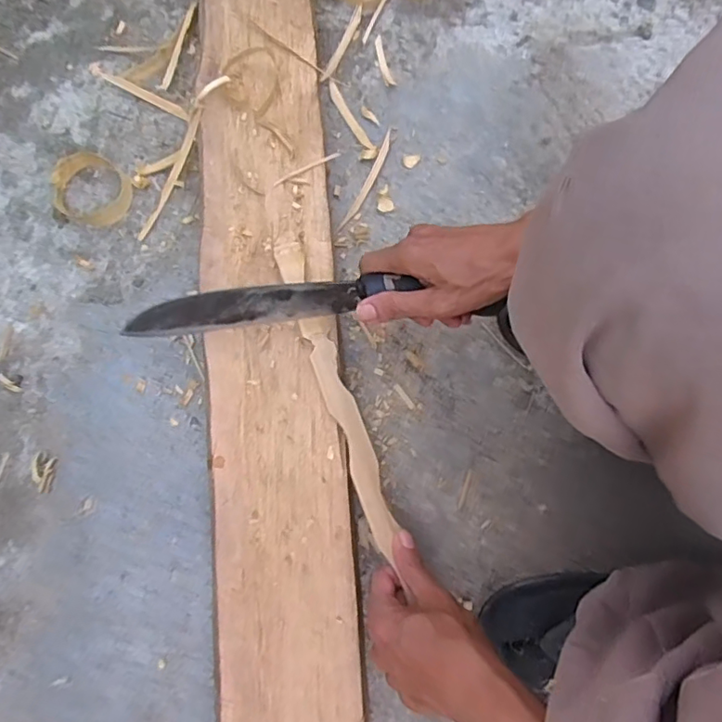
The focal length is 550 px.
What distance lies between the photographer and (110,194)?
1.873ft

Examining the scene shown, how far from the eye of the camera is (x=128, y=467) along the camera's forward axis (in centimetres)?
51.7

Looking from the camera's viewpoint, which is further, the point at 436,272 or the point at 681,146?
the point at 436,272

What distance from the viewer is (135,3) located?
1.995ft

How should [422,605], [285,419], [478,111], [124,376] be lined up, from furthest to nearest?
[478,111], [124,376], [285,419], [422,605]

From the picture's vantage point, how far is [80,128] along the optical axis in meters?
0.58

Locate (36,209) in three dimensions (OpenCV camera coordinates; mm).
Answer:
(-331, -155, 566)

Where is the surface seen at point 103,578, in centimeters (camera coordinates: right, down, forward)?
(-23.2, 19.6, 50.1)

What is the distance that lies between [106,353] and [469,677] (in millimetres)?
422

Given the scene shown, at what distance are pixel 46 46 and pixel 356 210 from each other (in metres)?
0.39

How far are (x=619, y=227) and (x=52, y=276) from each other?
0.56m

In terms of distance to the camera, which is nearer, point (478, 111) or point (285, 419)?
point (285, 419)

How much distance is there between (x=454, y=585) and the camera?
501 millimetres

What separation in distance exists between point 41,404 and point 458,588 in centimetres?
42.7

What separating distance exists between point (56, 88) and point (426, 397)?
1.672 ft

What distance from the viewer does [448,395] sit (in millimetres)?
533

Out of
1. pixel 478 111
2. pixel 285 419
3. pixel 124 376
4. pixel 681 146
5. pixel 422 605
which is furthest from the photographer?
pixel 478 111

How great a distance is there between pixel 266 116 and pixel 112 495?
382mm

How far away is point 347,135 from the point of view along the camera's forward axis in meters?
0.58

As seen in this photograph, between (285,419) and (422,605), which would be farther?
(285,419)

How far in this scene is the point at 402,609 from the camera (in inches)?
16.14

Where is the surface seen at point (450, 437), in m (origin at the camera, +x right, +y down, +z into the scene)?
(0.085, 0.073, 0.527)

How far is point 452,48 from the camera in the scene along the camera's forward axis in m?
0.61
